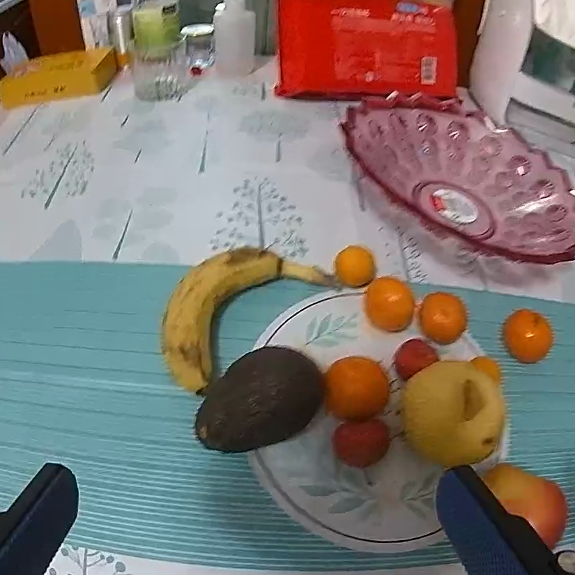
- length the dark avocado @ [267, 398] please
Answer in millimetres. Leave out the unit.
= 79
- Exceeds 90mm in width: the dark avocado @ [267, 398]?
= no
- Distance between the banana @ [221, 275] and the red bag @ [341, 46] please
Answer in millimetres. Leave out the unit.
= 399
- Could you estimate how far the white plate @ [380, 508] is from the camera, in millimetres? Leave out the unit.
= 253
